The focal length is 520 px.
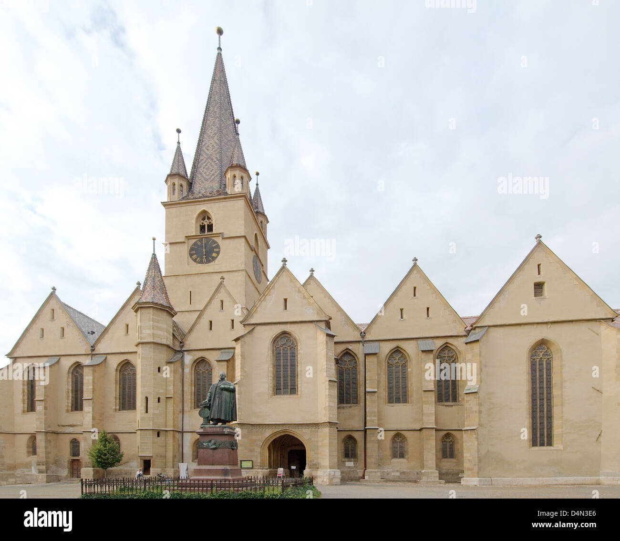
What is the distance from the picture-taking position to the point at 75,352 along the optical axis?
40.3 metres

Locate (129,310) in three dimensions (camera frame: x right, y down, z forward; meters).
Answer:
(-14.18, 3.13, 40.62)

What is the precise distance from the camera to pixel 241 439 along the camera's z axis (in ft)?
107

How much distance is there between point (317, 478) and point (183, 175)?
3095 cm

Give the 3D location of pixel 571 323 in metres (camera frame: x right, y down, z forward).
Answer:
(15.65, 3.16, 31.00)

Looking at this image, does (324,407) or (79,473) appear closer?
(324,407)

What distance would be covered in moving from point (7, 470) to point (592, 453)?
131 ft

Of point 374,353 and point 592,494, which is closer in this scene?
point 592,494

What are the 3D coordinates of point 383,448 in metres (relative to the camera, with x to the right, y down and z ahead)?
(4.89, 11.91, 34.56)

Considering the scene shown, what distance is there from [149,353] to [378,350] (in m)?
16.1

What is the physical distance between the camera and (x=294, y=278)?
1395 inches

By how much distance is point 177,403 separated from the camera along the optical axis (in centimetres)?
3762

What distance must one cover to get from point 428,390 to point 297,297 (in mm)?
10579

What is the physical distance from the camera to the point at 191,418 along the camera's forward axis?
124ft

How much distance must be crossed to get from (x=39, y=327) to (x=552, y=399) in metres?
37.8

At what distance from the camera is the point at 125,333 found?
131 ft

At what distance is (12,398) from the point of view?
1588 inches

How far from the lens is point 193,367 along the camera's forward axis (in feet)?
127

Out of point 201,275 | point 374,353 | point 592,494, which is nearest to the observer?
point 592,494

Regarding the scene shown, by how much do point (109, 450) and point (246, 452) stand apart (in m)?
9.83

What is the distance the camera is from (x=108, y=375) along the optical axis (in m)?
39.5

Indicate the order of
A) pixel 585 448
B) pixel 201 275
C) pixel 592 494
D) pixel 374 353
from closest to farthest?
1. pixel 592 494
2. pixel 585 448
3. pixel 374 353
4. pixel 201 275

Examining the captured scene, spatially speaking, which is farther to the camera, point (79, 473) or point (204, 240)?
point (204, 240)
